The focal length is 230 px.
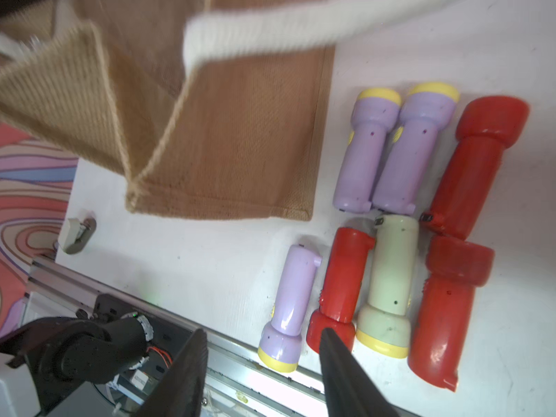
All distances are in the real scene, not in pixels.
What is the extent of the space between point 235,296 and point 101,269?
0.865 ft

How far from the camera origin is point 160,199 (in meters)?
0.094

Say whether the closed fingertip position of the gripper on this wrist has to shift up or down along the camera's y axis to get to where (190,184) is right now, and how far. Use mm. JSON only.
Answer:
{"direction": "up", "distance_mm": 61}

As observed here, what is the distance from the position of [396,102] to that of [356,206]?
107 mm

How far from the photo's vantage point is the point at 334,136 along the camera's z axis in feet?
0.986

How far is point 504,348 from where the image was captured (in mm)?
228

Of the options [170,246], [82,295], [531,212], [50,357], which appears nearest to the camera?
[50,357]

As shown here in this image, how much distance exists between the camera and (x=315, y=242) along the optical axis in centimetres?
28.9

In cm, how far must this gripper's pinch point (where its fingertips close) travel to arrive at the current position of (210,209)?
6.6

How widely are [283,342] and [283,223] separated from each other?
0.126m

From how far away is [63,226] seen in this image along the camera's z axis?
383mm

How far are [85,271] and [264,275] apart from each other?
345 mm

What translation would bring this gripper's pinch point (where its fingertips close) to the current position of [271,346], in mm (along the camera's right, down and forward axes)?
(-2, 87, 153)

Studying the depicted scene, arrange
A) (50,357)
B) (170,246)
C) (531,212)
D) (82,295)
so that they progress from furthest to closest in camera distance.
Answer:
(82,295), (170,246), (531,212), (50,357)

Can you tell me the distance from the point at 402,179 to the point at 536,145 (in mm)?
131

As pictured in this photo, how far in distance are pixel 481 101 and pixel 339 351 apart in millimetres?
262

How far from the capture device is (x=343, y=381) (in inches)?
2.75

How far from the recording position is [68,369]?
21.9 cm

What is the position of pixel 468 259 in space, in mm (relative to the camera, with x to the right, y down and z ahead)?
(164, 41, 212)

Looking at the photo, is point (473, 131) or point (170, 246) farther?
point (170, 246)

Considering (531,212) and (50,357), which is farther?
(531,212)

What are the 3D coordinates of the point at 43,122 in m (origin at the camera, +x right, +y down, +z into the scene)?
(-0.145, -0.050, 0.135)

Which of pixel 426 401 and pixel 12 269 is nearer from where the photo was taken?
pixel 426 401

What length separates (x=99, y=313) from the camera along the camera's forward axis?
0.361 meters

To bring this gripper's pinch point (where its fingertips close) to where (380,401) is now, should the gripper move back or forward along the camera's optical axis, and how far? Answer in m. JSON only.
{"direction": "back", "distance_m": 0.033}

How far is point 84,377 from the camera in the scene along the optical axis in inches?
9.12

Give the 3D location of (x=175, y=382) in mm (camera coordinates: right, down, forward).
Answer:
(-29, 47, 65)
